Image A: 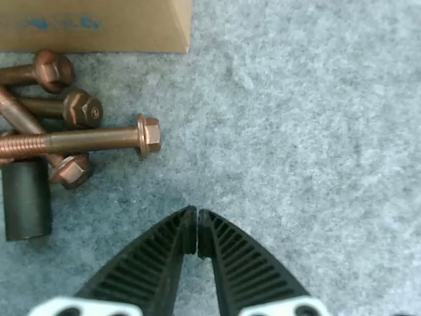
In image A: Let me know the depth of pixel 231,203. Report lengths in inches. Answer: 5.4
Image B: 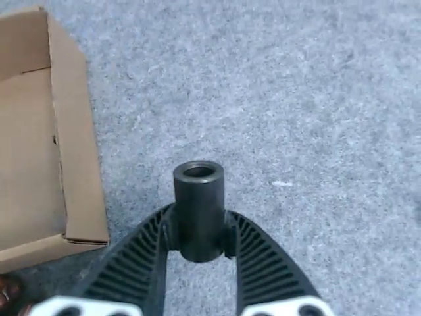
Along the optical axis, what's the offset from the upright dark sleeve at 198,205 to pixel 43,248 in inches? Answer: 1.4
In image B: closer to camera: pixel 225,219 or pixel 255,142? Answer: pixel 225,219
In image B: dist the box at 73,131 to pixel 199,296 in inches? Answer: 4.9
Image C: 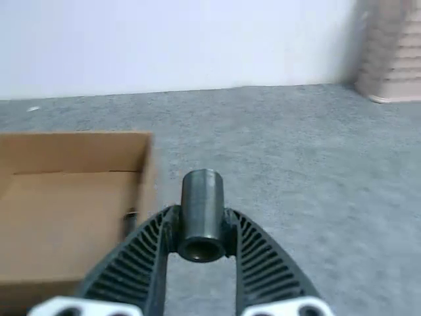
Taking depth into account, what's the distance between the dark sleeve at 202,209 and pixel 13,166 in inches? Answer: 10.9
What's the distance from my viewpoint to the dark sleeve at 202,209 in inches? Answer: 4.6
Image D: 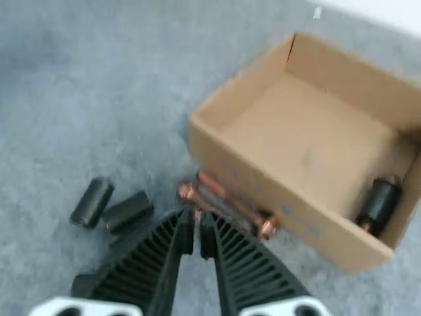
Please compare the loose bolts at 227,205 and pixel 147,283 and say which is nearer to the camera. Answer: pixel 147,283
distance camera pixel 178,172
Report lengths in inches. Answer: 9.6
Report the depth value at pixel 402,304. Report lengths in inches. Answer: 7.6
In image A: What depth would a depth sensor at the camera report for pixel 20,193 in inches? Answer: 5.1
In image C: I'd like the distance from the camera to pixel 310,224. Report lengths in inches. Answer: 10.7
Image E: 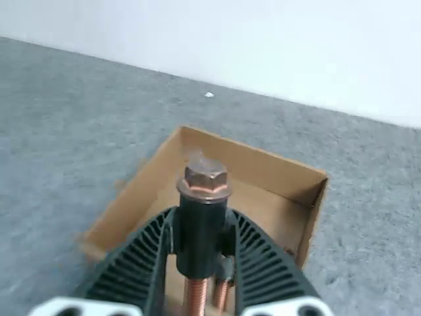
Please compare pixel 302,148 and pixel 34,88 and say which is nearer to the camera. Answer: pixel 302,148
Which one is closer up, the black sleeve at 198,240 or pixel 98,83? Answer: black sleeve at 198,240
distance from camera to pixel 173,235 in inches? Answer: 4.5
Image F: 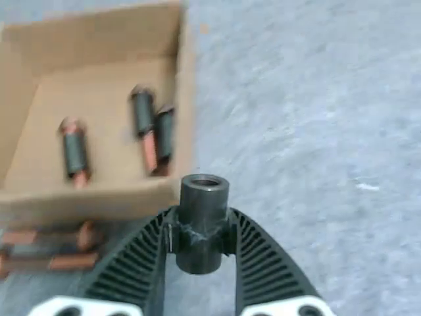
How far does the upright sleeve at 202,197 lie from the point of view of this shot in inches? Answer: 4.4
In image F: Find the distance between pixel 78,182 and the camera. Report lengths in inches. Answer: 8.4
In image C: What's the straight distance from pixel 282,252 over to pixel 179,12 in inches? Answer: 14.9
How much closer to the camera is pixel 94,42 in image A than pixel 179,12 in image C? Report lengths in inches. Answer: 10.0
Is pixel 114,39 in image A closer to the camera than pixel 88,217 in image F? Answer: Yes.
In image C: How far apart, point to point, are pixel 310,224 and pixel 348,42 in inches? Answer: 12.5
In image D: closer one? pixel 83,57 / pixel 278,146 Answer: pixel 278,146
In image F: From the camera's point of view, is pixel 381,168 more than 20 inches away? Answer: No.
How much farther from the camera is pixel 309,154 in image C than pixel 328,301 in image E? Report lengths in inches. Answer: 4.3
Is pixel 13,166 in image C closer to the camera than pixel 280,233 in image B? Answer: No.
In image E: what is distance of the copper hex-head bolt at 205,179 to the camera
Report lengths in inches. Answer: 4.2
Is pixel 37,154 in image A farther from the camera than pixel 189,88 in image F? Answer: No.
